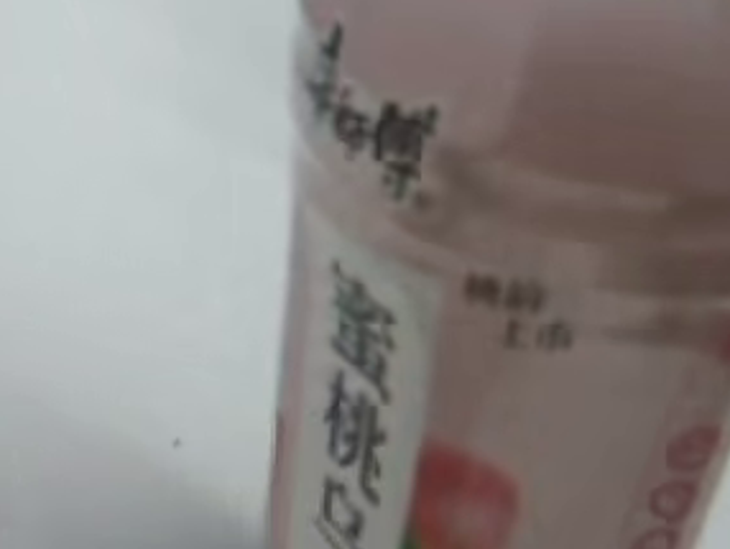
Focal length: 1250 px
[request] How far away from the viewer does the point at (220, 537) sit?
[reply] 26 centimeters.
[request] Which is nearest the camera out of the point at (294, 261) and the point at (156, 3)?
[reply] The point at (294, 261).
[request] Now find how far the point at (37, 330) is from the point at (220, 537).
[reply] 7 centimeters.
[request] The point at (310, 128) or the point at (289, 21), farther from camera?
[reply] The point at (289, 21).
